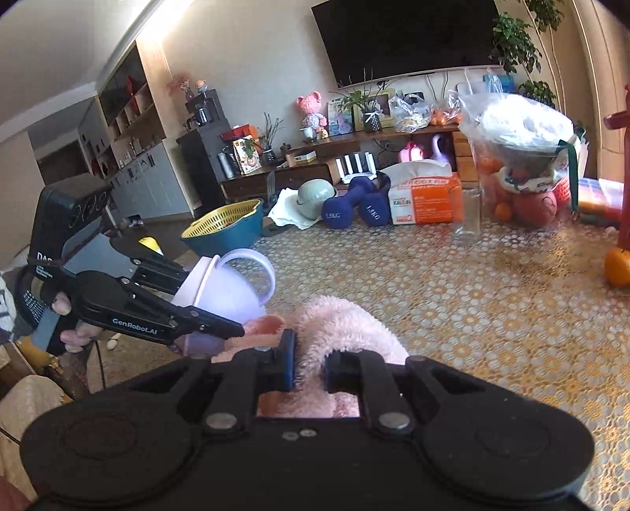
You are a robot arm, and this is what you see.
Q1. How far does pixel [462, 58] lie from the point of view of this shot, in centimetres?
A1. Approx. 118.8 cm.

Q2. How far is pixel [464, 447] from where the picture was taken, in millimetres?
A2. Approx. 44 mm.

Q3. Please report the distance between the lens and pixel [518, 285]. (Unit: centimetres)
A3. Approx. 28.8 cm.

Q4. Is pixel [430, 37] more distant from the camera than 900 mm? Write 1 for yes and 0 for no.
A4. 1

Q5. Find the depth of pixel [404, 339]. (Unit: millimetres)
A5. Approx. 286 mm.

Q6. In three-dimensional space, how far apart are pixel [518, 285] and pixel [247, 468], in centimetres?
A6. Approx. 35.9 cm.

